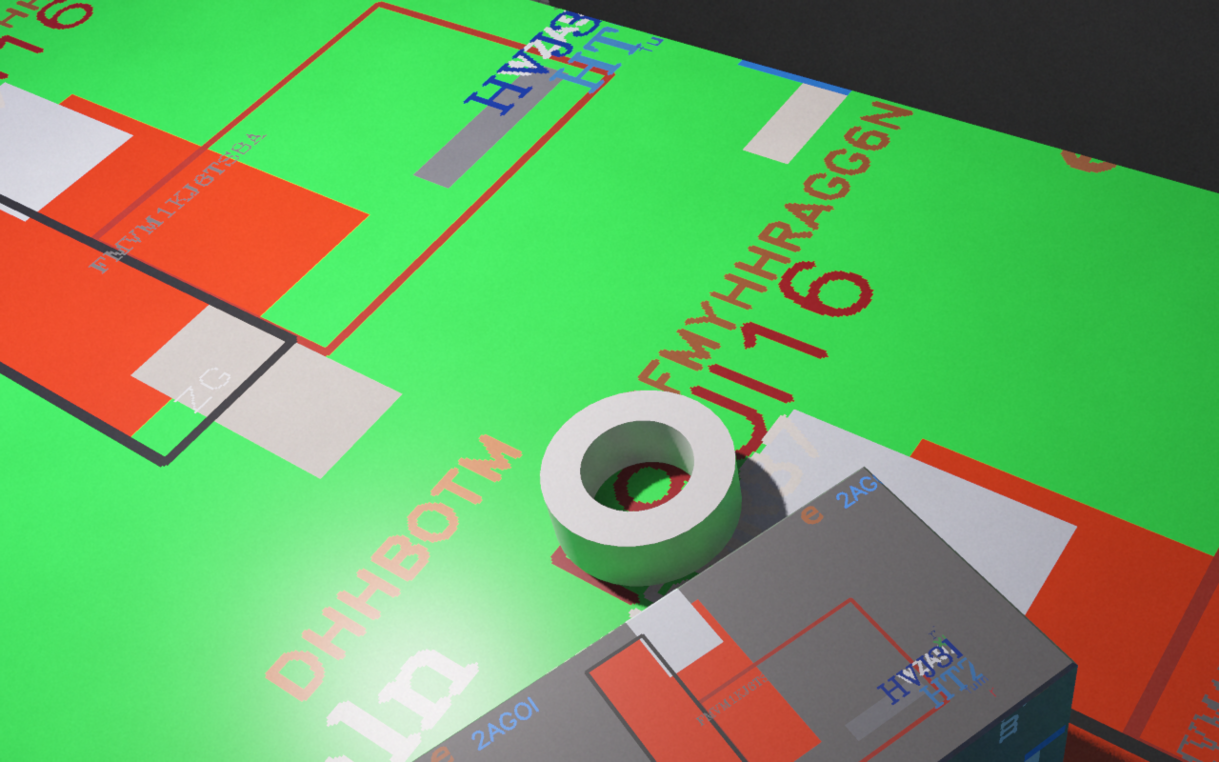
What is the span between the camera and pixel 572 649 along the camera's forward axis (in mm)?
378

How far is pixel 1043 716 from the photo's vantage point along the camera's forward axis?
0.283 m

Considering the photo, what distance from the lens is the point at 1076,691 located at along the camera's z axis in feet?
1.137

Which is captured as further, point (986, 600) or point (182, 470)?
point (182, 470)

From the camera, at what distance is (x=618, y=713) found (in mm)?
285

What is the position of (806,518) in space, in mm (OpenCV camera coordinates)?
(43, 30, 309)

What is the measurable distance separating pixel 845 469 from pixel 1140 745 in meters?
0.108

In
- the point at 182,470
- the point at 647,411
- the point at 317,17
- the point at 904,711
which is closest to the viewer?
the point at 904,711

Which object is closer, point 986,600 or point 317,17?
point 986,600

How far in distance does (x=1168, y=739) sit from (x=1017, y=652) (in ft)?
0.269

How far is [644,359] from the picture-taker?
0.444 metres

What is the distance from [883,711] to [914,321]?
0.606ft

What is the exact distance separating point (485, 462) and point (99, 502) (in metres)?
0.123

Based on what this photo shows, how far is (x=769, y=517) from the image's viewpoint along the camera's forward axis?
1.298ft

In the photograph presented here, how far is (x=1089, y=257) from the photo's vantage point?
0.442 metres

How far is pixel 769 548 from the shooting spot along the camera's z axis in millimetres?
305

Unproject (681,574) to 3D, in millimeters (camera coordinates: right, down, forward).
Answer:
(20, 53, 386)

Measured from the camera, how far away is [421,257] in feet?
1.617

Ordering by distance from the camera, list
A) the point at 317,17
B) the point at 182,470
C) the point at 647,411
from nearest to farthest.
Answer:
the point at 647,411, the point at 182,470, the point at 317,17

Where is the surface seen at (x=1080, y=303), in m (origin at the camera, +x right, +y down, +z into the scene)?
(0.143, -0.024, 0.430)

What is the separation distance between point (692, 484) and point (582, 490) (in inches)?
1.20

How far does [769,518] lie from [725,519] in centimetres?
1.7
